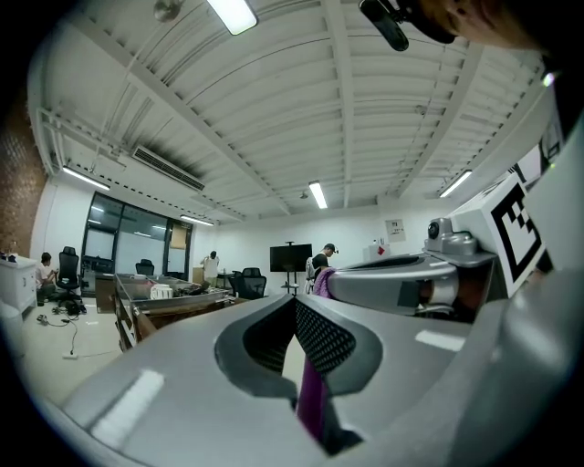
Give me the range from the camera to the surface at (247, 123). about 167.4cm
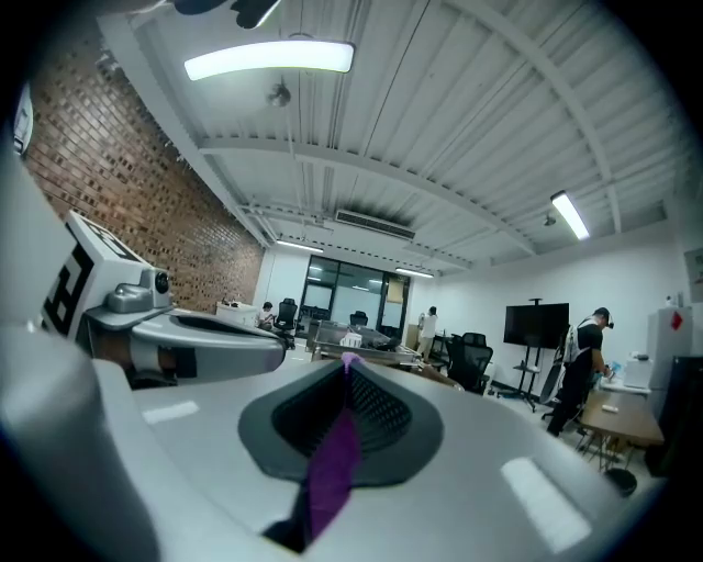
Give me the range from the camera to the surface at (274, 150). about 168.1cm
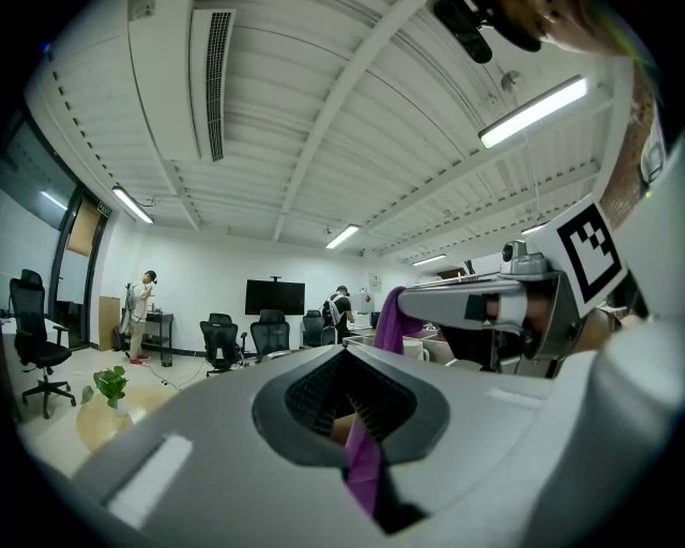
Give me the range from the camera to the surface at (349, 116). about 144.5cm
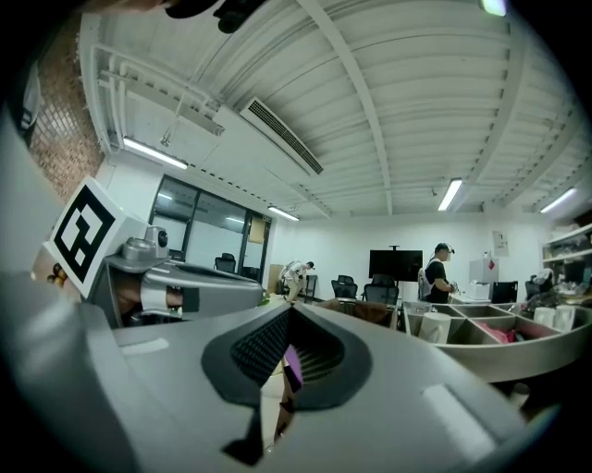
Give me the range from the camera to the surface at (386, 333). about 6.1cm
